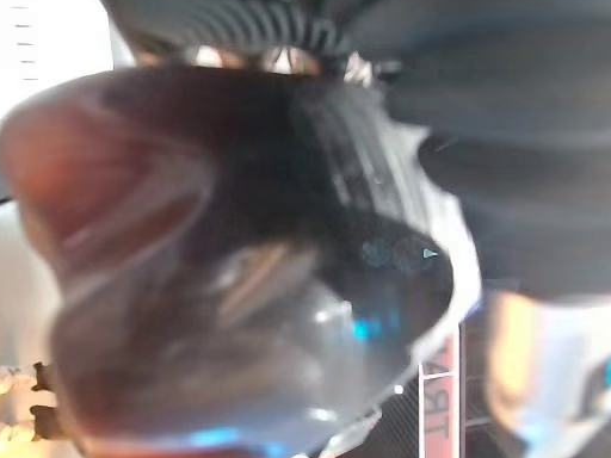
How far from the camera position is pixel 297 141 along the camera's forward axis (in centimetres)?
8.3

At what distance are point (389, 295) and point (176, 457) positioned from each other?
0.198 ft

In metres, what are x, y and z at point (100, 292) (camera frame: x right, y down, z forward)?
(-0.043, 0.013, 0.075)

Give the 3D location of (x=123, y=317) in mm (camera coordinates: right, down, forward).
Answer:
(-38, 19, 76)

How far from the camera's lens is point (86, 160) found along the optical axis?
82 millimetres

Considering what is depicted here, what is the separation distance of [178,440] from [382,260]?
57 mm

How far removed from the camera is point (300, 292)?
77 mm

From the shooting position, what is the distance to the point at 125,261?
0.08 m

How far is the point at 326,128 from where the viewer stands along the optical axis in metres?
0.09

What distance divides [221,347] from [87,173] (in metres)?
0.05

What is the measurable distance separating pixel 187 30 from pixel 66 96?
1.18 inches

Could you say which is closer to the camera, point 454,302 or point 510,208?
point 510,208

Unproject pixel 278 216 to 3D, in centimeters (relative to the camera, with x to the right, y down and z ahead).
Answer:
(-0.6, -0.3, 7.9)

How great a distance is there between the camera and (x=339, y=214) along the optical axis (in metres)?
0.08

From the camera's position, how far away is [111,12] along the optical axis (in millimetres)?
78

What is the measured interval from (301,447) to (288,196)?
0.06 meters

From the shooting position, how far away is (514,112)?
0.191ft

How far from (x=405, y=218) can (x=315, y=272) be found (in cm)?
2.4

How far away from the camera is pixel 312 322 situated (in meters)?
0.08
